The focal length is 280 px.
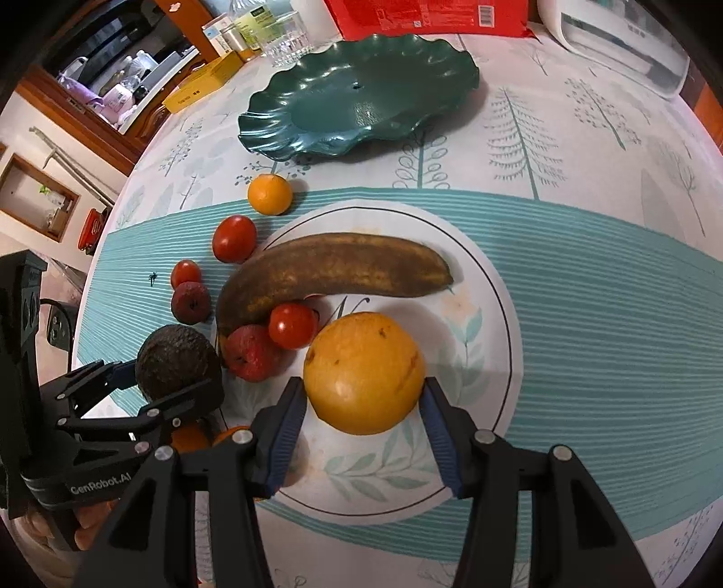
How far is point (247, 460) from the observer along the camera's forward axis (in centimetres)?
6.8

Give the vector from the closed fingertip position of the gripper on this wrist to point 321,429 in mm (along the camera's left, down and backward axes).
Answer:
(25, 31, -18)

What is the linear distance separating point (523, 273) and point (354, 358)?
109 millimetres

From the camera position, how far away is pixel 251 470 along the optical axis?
0.064 m

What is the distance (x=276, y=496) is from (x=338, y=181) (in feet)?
0.728

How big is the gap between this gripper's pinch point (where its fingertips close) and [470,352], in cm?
5.8

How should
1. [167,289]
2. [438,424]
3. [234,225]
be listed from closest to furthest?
[438,424]
[234,225]
[167,289]

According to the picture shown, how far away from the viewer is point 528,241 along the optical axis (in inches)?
5.52

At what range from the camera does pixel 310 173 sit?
19.8 cm

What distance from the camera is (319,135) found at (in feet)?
0.654

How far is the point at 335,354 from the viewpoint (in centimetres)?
10.3

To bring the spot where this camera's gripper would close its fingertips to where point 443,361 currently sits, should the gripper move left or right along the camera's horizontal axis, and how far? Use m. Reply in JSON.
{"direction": "right", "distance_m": 0.041}

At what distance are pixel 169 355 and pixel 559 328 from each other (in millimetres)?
221

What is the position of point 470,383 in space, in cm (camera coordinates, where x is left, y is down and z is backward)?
(-5.6, 3.7, -13.2)

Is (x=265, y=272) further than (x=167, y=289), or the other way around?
(x=167, y=289)

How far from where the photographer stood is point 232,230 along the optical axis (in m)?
0.172

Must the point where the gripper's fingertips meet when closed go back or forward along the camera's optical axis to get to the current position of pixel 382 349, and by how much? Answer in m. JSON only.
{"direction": "back", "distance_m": 0.026}

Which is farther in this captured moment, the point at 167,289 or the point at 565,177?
the point at 167,289

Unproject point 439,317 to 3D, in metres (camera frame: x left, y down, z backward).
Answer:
(-0.041, 0.004, -0.145)

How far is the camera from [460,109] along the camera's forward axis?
0.178 metres

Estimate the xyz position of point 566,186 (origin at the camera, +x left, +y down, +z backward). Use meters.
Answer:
(-0.143, -0.087, -0.139)

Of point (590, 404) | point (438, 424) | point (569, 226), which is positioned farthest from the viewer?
point (569, 226)

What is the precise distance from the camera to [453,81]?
165mm

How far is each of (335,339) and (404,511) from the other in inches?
4.18

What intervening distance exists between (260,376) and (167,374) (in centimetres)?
5.8

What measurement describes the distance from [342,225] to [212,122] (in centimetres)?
32.6

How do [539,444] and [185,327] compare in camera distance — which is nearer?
[539,444]
